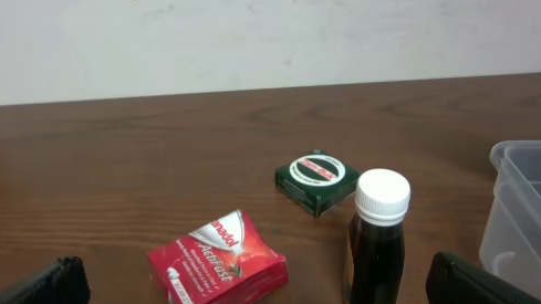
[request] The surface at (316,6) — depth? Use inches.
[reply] 21.7
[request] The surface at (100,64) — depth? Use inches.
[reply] 23.8
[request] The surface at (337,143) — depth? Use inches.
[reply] 18.2
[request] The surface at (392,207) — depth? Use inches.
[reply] 8.1
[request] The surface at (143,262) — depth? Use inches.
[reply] 12.4
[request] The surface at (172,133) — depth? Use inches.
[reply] 20.1
